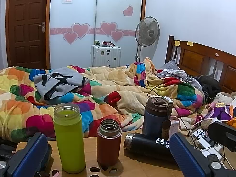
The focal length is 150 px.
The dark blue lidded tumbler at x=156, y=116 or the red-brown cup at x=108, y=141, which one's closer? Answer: red-brown cup
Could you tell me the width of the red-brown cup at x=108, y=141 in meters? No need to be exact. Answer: 0.06
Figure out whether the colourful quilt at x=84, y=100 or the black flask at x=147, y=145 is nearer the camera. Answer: black flask
